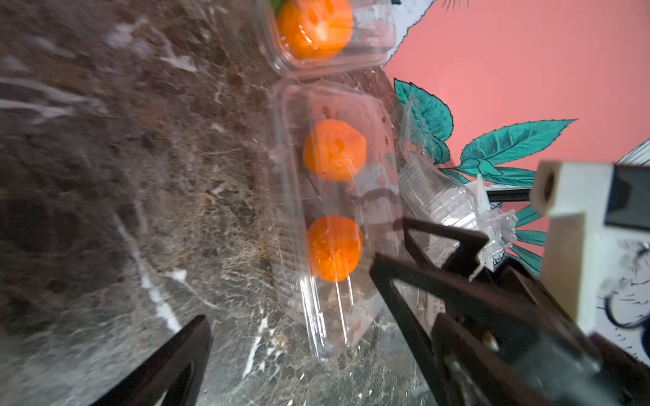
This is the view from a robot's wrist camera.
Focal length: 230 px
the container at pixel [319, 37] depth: 171 millimetres
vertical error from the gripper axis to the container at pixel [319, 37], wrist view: up 111 millimetres
